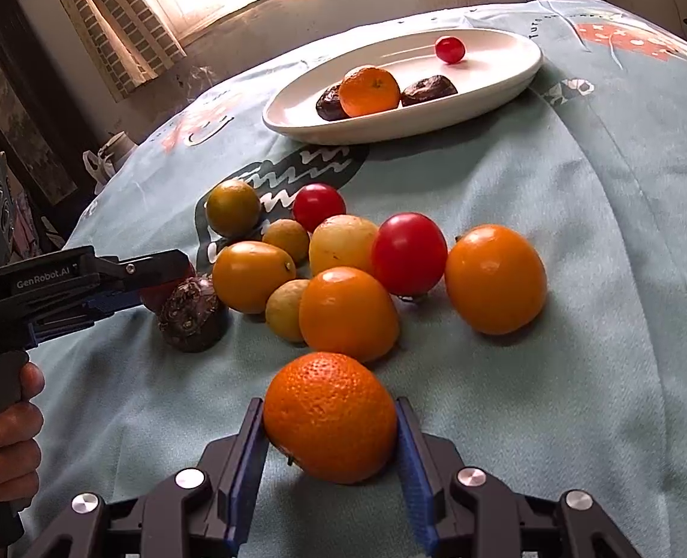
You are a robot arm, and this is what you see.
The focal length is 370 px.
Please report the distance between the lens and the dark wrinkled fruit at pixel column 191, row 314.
0.182 m.
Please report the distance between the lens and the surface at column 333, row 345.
0.131 m.
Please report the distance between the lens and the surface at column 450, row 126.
0.236 m.
